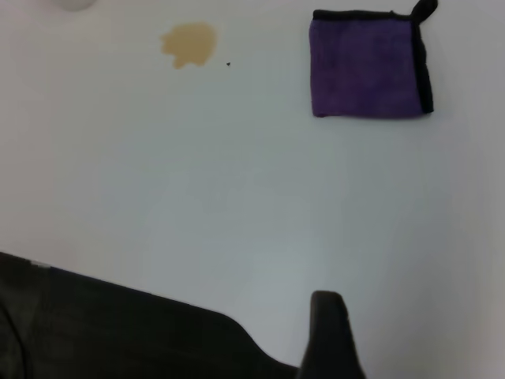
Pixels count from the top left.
- To pick up the stain at (x=192, y=43), how wide is it across? No need to be exact.
- The width of the stain at (x=192, y=43) is 6 centimetres.
- How far is the stain at (x=192, y=43) from me, looking through this camera? No need to be exact.
- The picture puts the stain at (x=192, y=43) at a depth of 50 centimetres.
